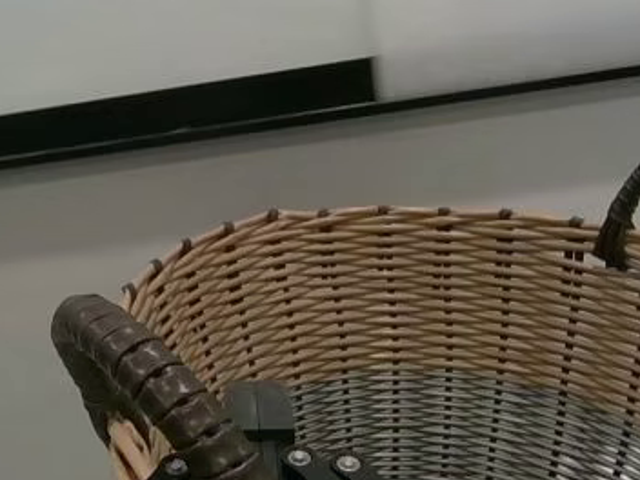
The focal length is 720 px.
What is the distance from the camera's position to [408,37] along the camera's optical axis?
710 mm

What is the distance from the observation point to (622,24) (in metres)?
0.784

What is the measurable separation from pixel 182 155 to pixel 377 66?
8.24 inches

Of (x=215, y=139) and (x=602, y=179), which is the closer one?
(x=215, y=139)

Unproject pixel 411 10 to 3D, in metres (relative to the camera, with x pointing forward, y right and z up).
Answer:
(0.703, 0.089, 0.226)

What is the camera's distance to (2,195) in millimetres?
620

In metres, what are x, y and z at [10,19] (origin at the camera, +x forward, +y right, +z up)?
(0.578, -0.269, 0.192)

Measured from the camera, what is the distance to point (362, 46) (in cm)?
66.3

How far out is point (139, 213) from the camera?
0.652m

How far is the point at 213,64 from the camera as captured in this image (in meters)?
0.628

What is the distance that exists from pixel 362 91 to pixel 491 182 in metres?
0.193

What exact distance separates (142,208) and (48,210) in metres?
0.088

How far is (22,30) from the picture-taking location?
0.583 metres

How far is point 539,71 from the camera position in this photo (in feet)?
2.557

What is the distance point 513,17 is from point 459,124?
0.127m

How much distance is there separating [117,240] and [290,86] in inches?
8.51

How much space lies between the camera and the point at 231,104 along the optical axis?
653 millimetres

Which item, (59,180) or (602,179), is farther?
(602,179)

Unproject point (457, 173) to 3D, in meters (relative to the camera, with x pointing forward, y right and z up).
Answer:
(0.774, 0.141, 0.071)

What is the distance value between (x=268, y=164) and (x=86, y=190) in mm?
170
